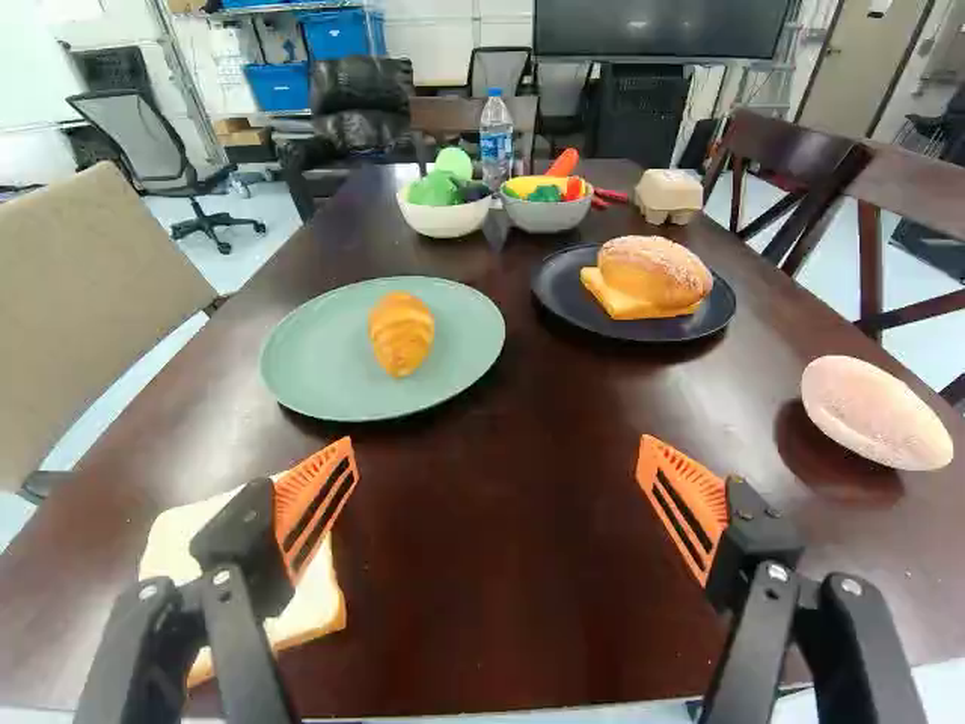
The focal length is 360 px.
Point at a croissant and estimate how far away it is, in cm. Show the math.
Pixel: (400, 320)
Endpoints: (370, 334), (433, 334)
Size in the image = 433 - 370 = 63 px
Physical size ~ 6.2 cm
Depth = focal length * physical size / size in the image = 360 * 6.2 / 63 = 35.4 cm
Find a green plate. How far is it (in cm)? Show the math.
Pixel: (323, 373)
Endpoints: (263, 375), (503, 322)
Size in the image = sqrt((503 - 263)**2 + (375 - 322)**2) = 246 px
Physical size ~ 24.4 cm
Depth = focal length * physical size / size in the image = 360 * 24.4 / 246 = 35.7 cm
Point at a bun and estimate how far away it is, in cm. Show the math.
Pixel: (649, 267)
Endpoints: (602, 248), (708, 292)
Size in the image = sqrt((708 - 602)**2 + (292 - 248)**2) = 115 px
Physical size ~ 12.8 cm
Depth = focal length * physical size / size in the image = 360 * 12.8 / 115 = 40.1 cm
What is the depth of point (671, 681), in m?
0.184
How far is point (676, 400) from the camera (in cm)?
33.1
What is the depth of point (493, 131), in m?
0.596
